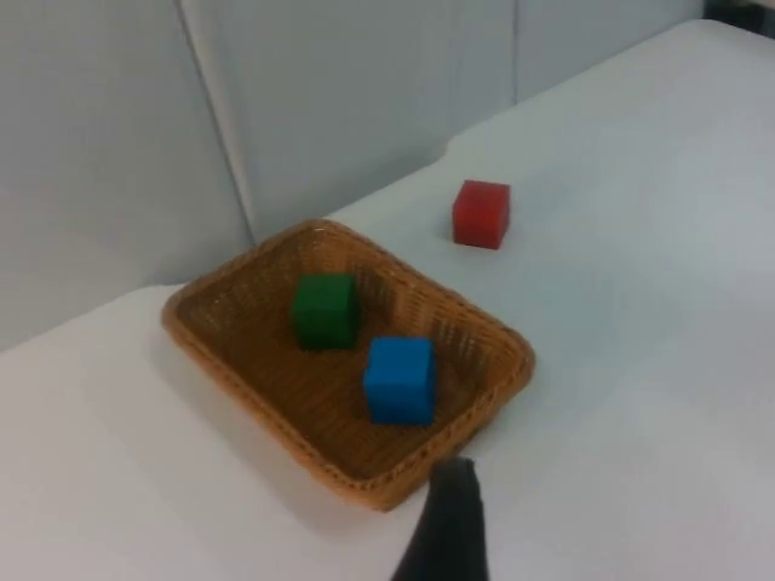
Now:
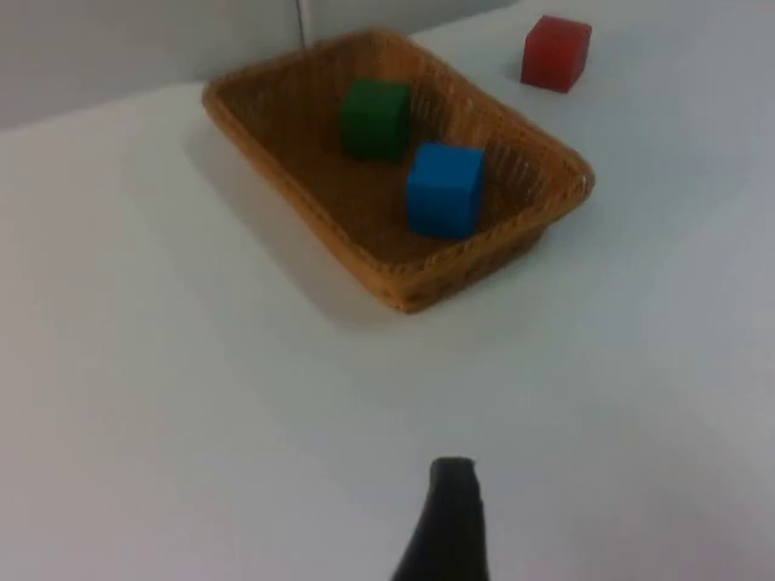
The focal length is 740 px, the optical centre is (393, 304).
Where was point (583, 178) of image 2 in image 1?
[525, 358]
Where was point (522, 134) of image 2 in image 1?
[463, 316]
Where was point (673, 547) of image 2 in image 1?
out of view
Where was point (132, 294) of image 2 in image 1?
[116, 531]
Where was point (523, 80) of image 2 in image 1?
[456, 241]
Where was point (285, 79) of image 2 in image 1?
[236, 282]
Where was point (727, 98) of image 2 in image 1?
[643, 234]
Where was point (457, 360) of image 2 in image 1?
hidden
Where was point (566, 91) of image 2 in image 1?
[496, 247]
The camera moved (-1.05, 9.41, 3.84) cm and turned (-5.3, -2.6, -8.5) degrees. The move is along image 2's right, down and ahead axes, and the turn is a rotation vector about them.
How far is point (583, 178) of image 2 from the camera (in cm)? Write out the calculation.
Same point in image 1: (525, 358)
Lens distortion: small
With the camera's turn undone = (525, 358) rotated by (5.3, 2.6, 8.5) degrees = (555, 311)
Parallax in y = 311 − 178 = 133 px
Pixels from centre = 311 − 304 = 7 px
Depth = (focal length × move down − pixels from centre × move ahead) / parallax = (740 × 9.41 − 7 × 3.84) / 133 = (6963.4 − 26.88) / 133 = 6936.52 / 133 = 52.2 cm
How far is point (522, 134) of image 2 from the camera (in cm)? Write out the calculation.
Same point in image 1: (463, 316)
Lens distortion: small
With the camera's turn undone = (463, 316) rotated by (5.3, 2.6, 8.5) degrees = (500, 260)
Parallax in y = 260 − 134 = 126 px
Pixels from centre = 260 − 304 = -44 px
Depth = (focal length × move down − pixels from centre × move ahead) / parallax = (740 × 9.41 − (-44) × 3.84) / 126 = (6963.4 − (-168.96)) / 126 = 7132.36 / 126 = 56.6 cm
